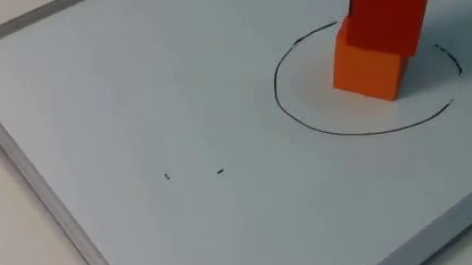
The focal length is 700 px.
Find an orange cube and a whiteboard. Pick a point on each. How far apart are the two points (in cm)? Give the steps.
Orange cube: pixel (366, 72), depth ≈ 51.6 cm
Whiteboard: pixel (137, 97), depth ≈ 54.3 cm
Gap in the image plane ≈ 17.6 cm
Depth gap = 54.3 − 51.6 = 2.7 cm
Total distance = √(gap in the image plane² + depth gap²) = √(17.6² + 2.7²) = 17.8 cm
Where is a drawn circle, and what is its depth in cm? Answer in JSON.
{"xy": [325, 109], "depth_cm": 52.6}
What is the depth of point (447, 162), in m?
0.494
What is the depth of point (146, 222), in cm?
46.6
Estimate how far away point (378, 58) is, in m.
0.503
